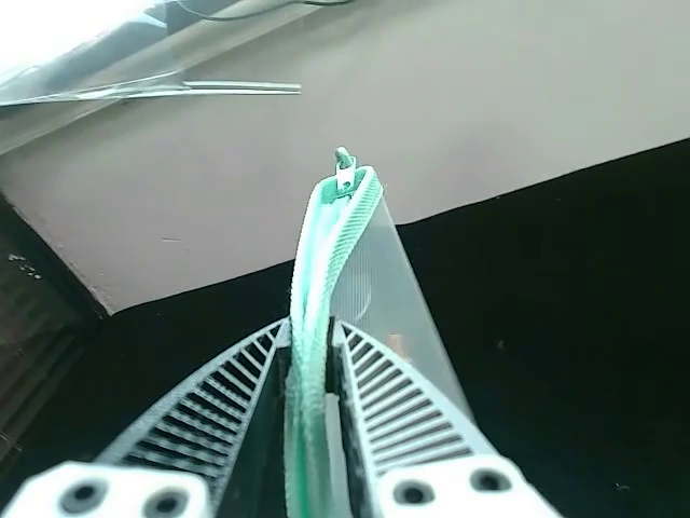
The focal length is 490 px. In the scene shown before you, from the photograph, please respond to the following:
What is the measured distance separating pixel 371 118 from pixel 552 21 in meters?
0.19

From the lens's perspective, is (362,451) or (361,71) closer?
(362,451)

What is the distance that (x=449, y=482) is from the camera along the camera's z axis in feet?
0.24

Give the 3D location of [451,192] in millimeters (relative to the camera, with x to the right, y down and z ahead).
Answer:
(135, -69, 564)

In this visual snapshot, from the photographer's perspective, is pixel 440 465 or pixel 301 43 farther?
pixel 301 43

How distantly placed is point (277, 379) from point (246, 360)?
1.2cm

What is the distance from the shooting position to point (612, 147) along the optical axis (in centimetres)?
53.0

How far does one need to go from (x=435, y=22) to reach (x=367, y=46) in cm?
6.6

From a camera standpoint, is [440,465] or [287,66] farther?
[287,66]

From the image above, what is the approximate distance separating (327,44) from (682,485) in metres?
0.43

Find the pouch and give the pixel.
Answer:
(371,275)

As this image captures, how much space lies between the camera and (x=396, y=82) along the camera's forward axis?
1.616 feet

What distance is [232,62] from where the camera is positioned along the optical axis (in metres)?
0.48

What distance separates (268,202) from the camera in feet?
1.90

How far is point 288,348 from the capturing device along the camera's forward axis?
129mm

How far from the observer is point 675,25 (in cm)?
45.9

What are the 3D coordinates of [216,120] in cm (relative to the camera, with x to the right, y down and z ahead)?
(-12.4, -13.9, 51.9)

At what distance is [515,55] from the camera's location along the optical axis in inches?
18.74
